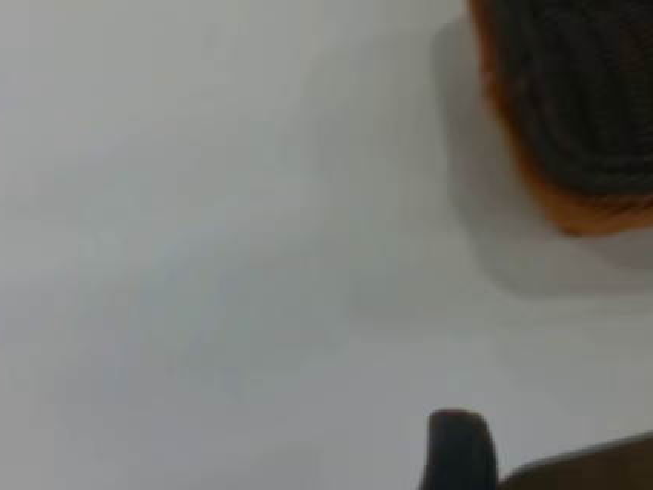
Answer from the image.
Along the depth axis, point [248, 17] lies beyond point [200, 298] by 8.5 centimeters.
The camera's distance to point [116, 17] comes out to 62.6 centimeters.
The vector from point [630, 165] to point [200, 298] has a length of 24.8 centimeters.
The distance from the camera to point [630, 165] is 42.5 centimeters.
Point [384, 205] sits 56.2 centimeters from the camera.
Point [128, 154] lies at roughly 58.1 centimeters from the camera.
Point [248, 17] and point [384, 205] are 16.5 centimeters apart.
